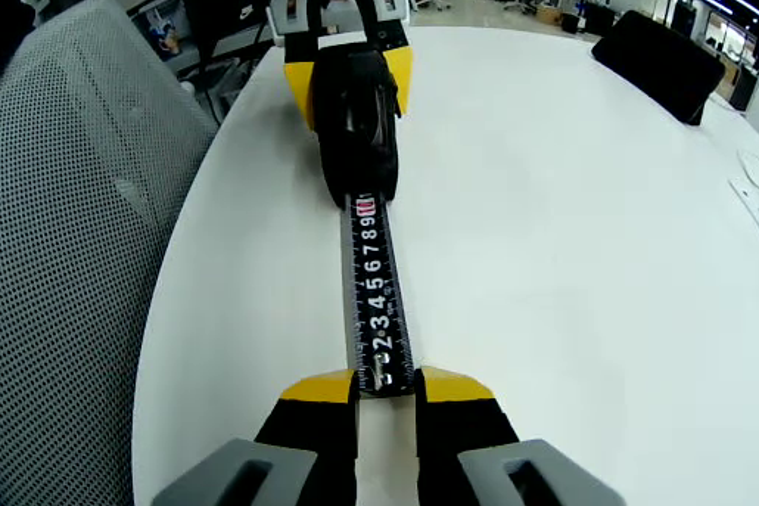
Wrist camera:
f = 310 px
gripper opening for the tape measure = 1.0 inches
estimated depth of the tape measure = 5.6 inches
